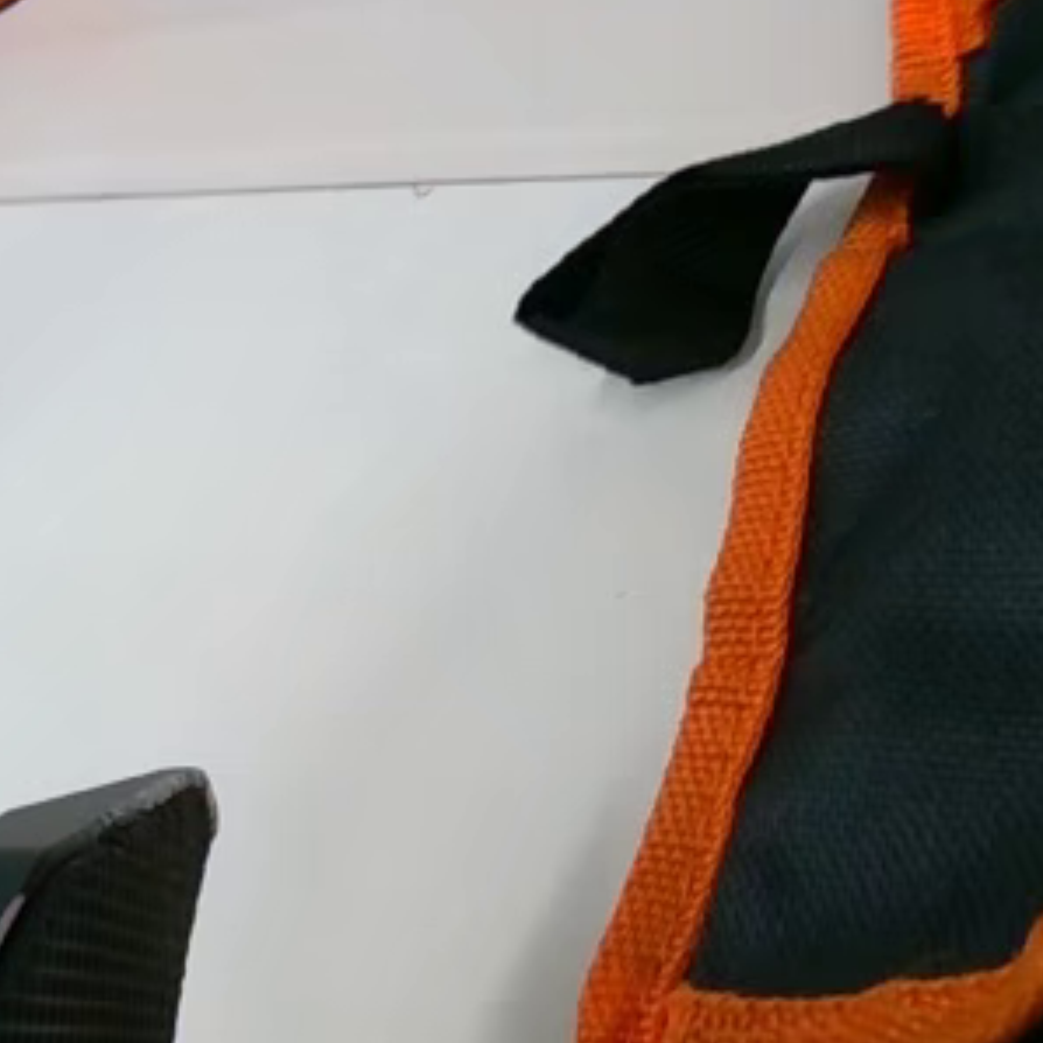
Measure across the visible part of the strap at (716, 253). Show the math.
Real size ≈ 5.1 cm
Endpoints: (582, 359), (918, 95)
Size in pixels = sqrt((918 - 582)^2 + (359 - 95)^2) = 427 px
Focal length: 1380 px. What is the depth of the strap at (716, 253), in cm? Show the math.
Distance = focal length * real size / size in pixels = 1380 * 5.1 / 427 = 16.5 cm
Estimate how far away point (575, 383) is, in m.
0.188
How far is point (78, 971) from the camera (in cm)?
7.5
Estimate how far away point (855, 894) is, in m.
0.109
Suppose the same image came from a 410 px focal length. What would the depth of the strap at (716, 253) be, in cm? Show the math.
Distance = focal length * real size / size in pixels = 410 * 5.1 / 427 = 4.9 cm
